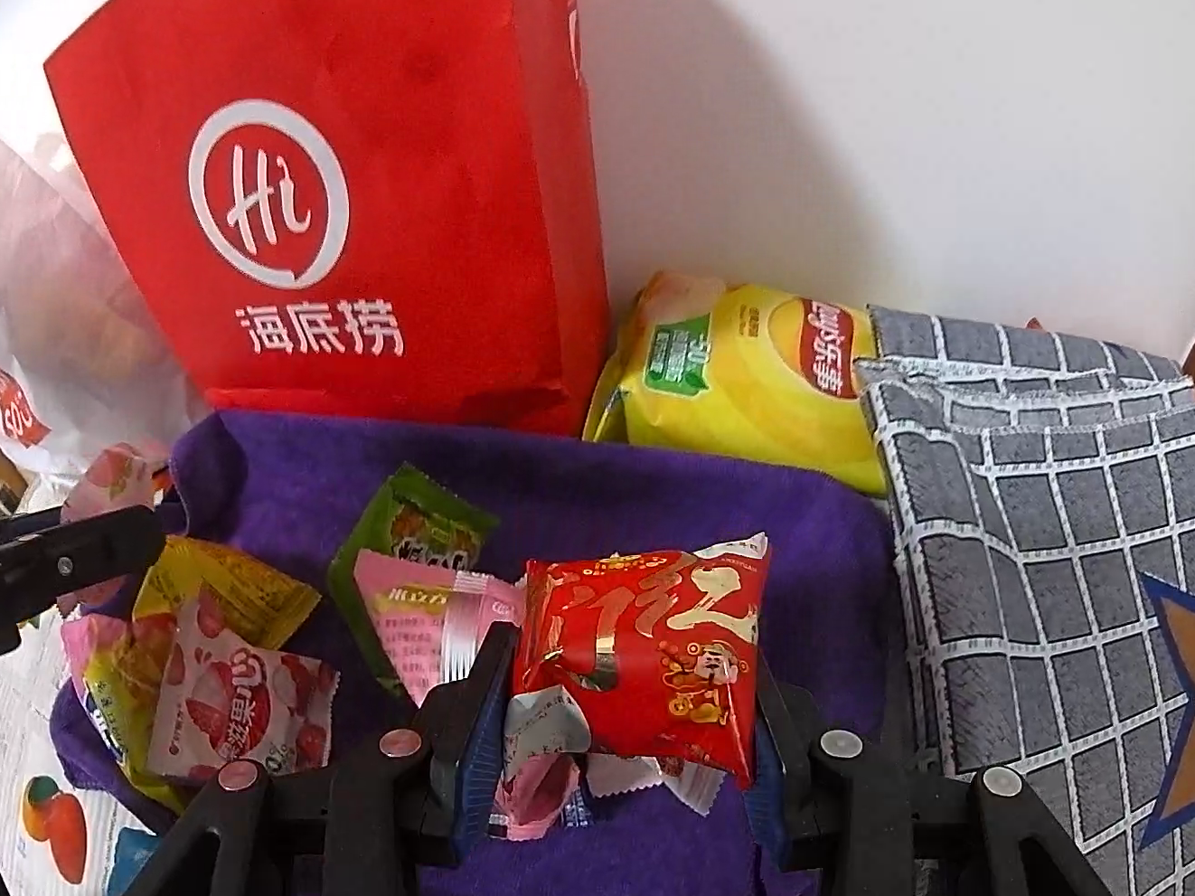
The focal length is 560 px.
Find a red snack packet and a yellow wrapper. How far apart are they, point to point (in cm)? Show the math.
Red snack packet: pixel (636, 649), depth: about 8.8 cm
Yellow wrapper: pixel (265, 605), depth: about 19.8 cm
Gap across the image: about 15.3 cm
Depth gap = 19.8 - 8.8 = 11.0 cm
Straight-line distance = sqrt(gap across the image^2 + depth gap^2) = sqrt(15.3^2 + 11.0^2) = 18.8 cm
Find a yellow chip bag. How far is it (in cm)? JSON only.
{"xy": [717, 368], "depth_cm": 23.9}
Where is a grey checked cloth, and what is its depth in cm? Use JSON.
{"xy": [1053, 470], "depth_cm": 20.6}
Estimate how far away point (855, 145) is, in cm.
22.2
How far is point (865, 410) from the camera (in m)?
0.206
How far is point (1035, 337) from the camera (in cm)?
22.1
